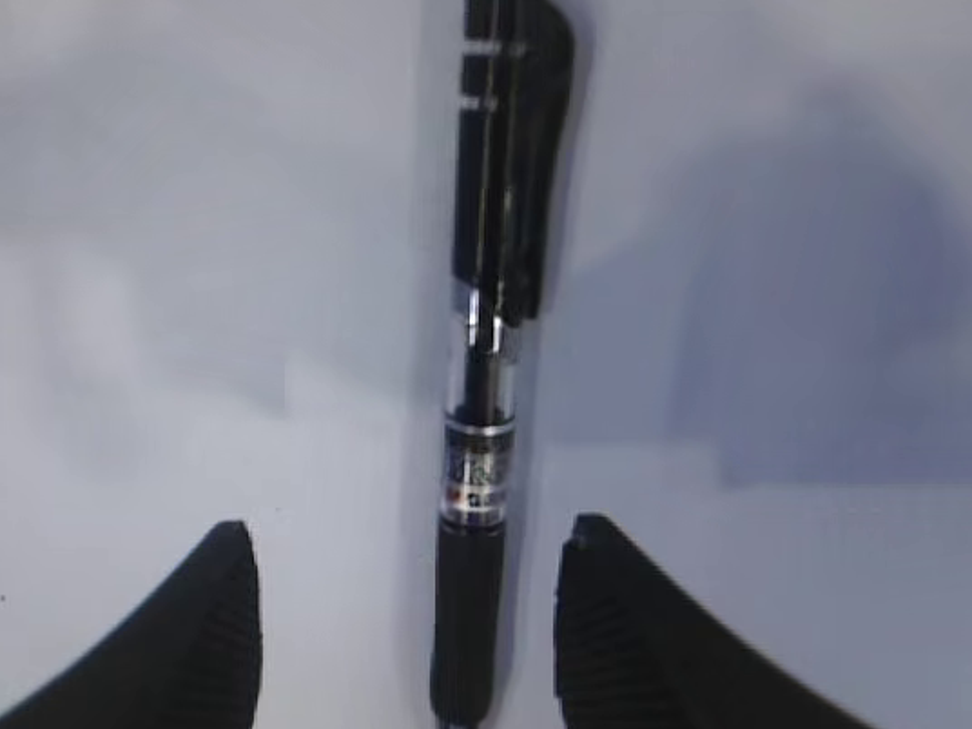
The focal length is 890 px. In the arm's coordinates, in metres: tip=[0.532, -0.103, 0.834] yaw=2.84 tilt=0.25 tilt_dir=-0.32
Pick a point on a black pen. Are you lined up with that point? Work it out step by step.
Black pen: at (521, 46)
Going straight down, the gripper lands at: (438, 449)
Offset right in the picture ~ 0.009 m
Offset up in the picture ~ 0.061 m
Picture right, in the arm's axes = (cos(yaw), sin(yaw)) = (cos(2.84), sin(2.84)) = (-0.955, 0.297)
Picture up, in the arm's axes = (-sin(yaw), cos(yaw)) = (-0.297, -0.955)
Move = offset right * picture right + offset up * picture up = 0.009 * (-0.955, 0.297) + 0.061 * (-0.297, -0.955) = (-0.027, -0.056) m
New position = tip + move = (0.532, -0.103) + (-0.027, -0.056) = (0.505, -0.159) m
Length of the move = sqrt((-0.027)**2 + (-0.056)**2) = 0.062 m
Lined up (within 0.02 m)? 0.062 >= 0.02, so no
